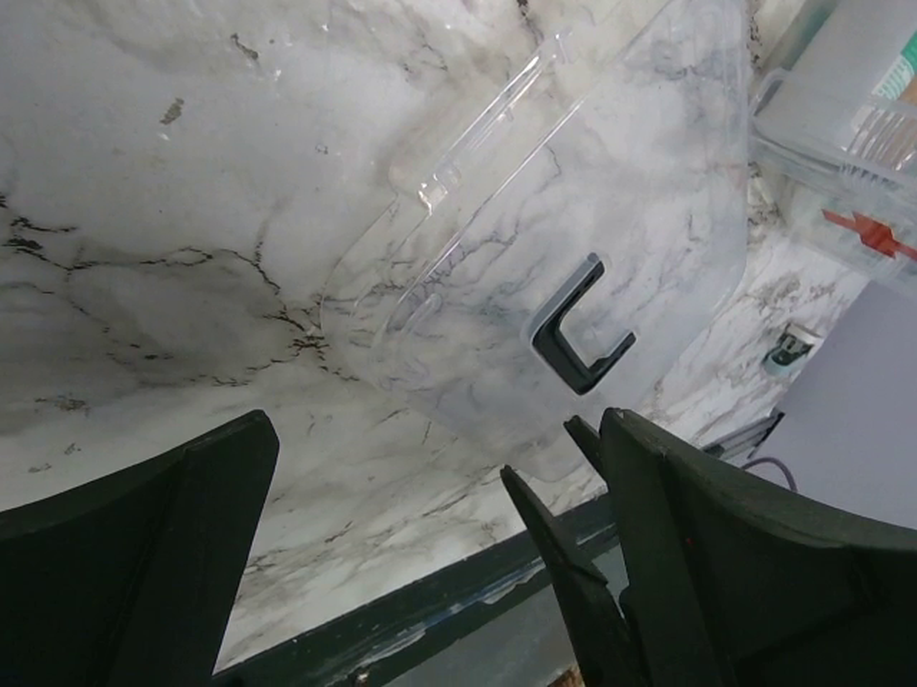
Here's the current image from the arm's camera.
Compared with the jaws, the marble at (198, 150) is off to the left.
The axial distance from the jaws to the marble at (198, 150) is 2.9 cm.
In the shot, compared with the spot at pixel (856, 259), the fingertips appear lower.
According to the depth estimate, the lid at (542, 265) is 22.6 cm from the camera.
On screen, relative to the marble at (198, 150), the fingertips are lower.
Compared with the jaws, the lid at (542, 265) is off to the right.
